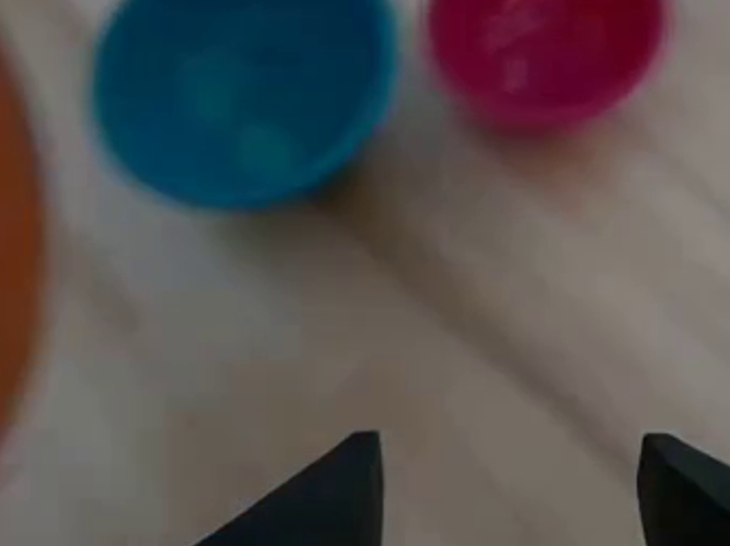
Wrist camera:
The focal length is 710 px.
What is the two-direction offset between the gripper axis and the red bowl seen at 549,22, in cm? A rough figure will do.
Move the gripper 4 cm to the right and 8 cm up.
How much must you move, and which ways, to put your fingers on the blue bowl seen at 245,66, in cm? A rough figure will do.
Go 12 cm to the left, 6 cm up and 32 cm forward.
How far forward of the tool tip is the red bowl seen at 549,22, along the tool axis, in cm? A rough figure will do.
Something like 30 cm.
